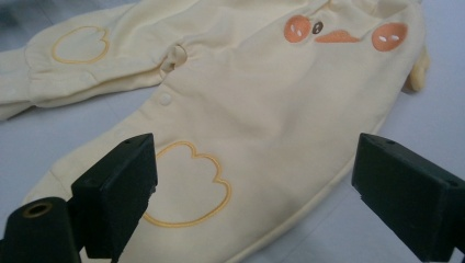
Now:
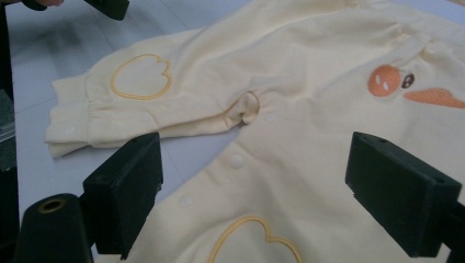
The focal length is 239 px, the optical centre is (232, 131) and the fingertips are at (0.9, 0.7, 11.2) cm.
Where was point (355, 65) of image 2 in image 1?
[275, 18]
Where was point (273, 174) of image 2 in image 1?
[197, 106]
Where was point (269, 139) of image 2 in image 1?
[193, 79]
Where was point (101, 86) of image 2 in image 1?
[41, 54]
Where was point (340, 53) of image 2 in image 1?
[264, 11]
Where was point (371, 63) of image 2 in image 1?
[286, 15]
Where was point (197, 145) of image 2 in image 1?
[136, 96]
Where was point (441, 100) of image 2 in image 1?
[341, 39]
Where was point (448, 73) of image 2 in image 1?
[347, 18]
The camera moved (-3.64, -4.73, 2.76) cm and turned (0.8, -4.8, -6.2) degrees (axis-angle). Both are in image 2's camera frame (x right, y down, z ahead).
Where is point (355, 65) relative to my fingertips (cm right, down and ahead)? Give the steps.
In image 1: (275, 18)
Lens distortion: small
Corrected for the turn = (275, 18) rotated by (-0.8, 4.8, 6.2) degrees = (308, 26)
Shift in x = 308 − 355 = -47 px
Pixels from centre = 308 − 232 = 76 px
Depth = (focal length × move right − pixels from centre × move ahead) ÷ shift = (239 × (-3.64) − 76 × 2.76) ÷ (-47) = (-869.96 − 209.76) ÷ (-47) = -1079.72 ÷ (-47) = 23.0 cm
Right of the camera ≈ 12.0 cm
Down from the camera ≈ -6.4 cm
From the fingertips = (right, down, depth) − fingertips = (12.0, -6.4, 23.0) − (0.9, 0.7, 11.2) = (11.1, -7.1, 11.8) cm
Between the fingers? no
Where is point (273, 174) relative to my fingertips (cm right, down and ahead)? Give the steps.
In image 1: (197, 106)
Lens distortion: small
Corrected for the turn = (197, 106) rotated by (-0.8, 4.8, 6.2) degrees = (220, 107)
Shift in y = 107 − 174 = -67 px
Pixels from centre = 107 − 131 = -24 px
Depth = (focal length × move down − pixels from centre × move ahead) ÷ shift = (239 × (-4.73) − (-24) × 2.76) ÷ (-67) = (-1130.47 − (-66.24)) ÷ (-67) = -1064.23 ÷ (-67) = 15.9 cm
Right of the camera = (x − centre x) × depth ÷ focal length = (273 − 232) × 15.9 ÷ 239 = 2.7 cm
Down from the camera = (y − centre y) × depth ÷ focal length = (174 − 131) × 15.9 ÷ 239 = 2.9 cm
From the fingertips = (right, down, depth) − fingertips = (2.7, 2.9, 15.9) − (0.9, 0.7, 11.2) = (1.8, 2.2, 4.7) cm
Between the fingers? no
